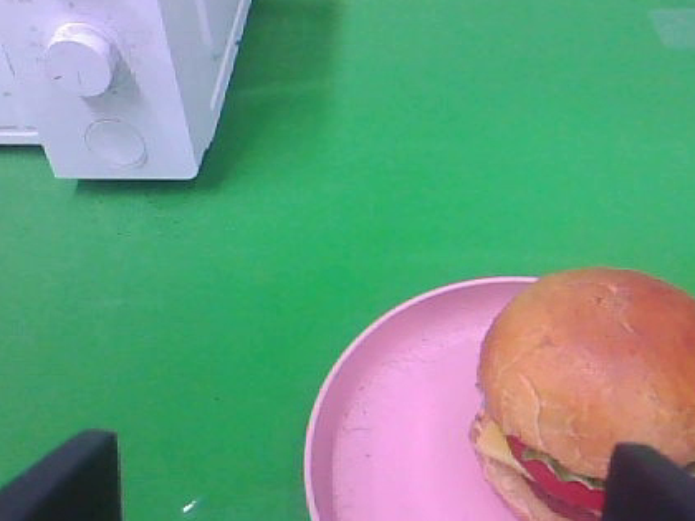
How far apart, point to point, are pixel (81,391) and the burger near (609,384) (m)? 0.27
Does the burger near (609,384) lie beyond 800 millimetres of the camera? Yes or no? No.
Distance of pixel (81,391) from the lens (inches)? 17
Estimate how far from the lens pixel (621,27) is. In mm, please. 637
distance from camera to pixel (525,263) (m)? 0.47
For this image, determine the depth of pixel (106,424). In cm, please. 42
